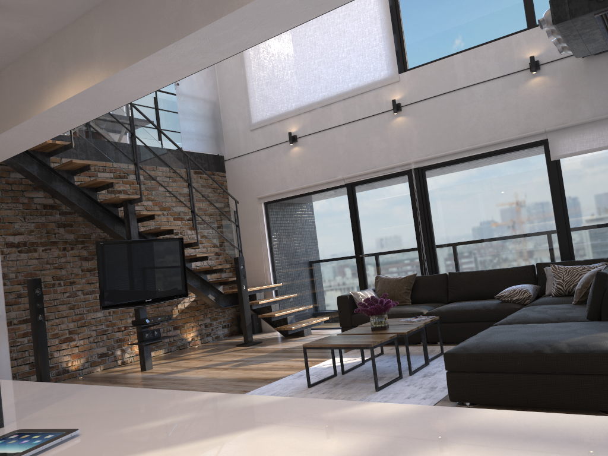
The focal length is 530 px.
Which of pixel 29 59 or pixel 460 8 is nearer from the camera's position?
pixel 29 59

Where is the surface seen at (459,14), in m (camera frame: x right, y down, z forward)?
(1.91, -2.72, 6.46)

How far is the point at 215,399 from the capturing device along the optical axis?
1.28m

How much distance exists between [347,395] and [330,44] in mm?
5307

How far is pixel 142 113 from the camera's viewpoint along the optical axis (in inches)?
247

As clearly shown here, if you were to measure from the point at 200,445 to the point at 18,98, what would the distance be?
3.55 metres

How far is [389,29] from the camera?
6.93m

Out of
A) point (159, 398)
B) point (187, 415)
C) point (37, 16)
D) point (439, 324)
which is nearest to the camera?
point (187, 415)

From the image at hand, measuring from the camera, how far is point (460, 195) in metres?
6.55

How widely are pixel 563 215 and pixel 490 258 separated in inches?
37.7

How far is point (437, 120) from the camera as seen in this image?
660 cm

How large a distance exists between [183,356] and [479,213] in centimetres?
416

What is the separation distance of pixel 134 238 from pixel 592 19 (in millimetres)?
4982

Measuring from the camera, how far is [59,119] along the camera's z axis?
3.69 meters

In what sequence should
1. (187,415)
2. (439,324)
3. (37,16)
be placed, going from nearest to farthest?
(187,415) → (37,16) → (439,324)

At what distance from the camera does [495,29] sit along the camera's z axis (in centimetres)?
622

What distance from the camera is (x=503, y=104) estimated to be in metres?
6.13

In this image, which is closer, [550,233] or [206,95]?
[550,233]

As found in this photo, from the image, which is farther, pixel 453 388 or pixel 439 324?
pixel 439 324

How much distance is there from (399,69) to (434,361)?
3992 millimetres

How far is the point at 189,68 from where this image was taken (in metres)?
3.08

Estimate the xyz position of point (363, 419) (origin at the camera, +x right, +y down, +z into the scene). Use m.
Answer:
(0.11, 0.34, 0.97)

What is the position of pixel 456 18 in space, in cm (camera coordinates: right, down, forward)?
(188, -268, 649)
